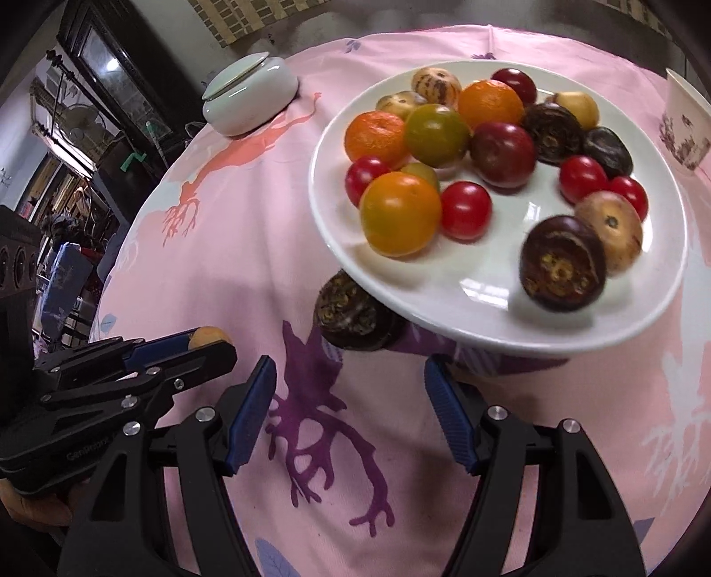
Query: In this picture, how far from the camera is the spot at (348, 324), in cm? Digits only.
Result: 12.5
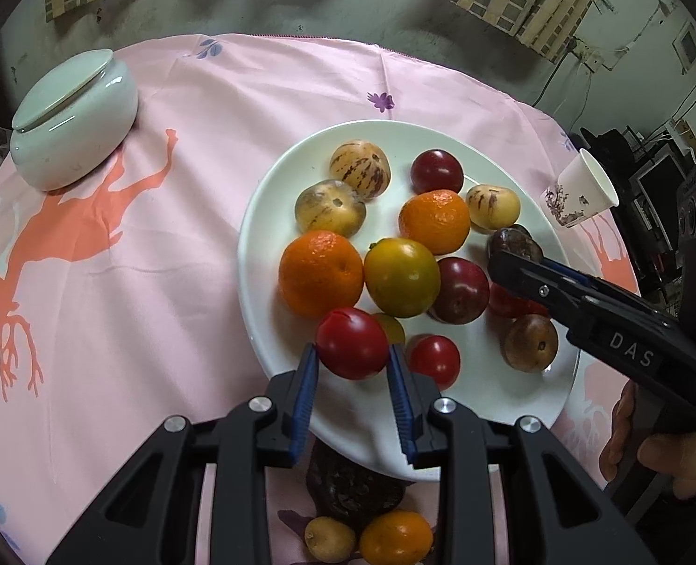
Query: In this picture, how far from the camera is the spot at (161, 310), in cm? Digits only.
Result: 14.0
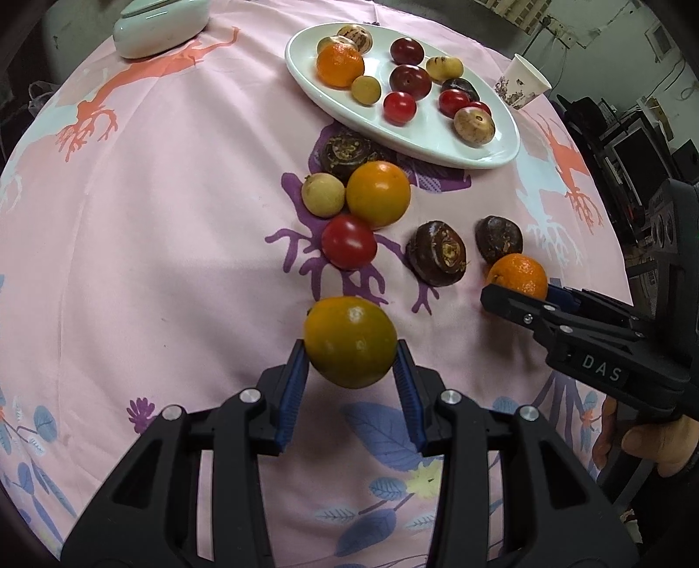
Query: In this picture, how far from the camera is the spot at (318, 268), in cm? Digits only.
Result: 15.7
